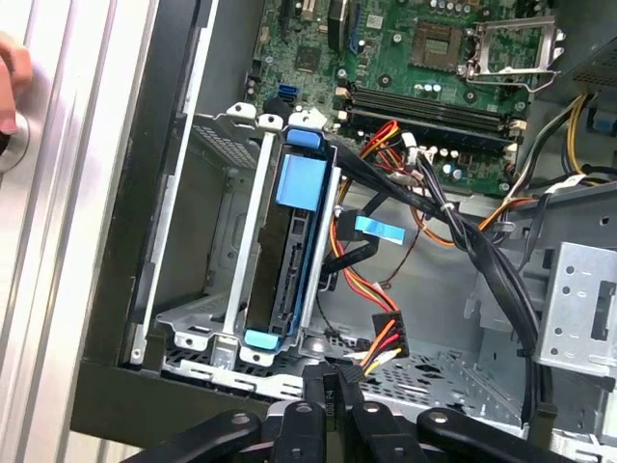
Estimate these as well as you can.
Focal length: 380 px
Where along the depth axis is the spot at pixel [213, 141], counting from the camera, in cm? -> 25.8 cm.
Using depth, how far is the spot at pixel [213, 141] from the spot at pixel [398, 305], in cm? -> 21.3 cm.
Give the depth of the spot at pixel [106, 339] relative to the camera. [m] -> 0.183 m.
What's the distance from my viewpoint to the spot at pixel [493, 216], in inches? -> 12.2 in.
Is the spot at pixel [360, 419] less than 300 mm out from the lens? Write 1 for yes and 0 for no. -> 1
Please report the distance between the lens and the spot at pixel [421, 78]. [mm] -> 335 mm.
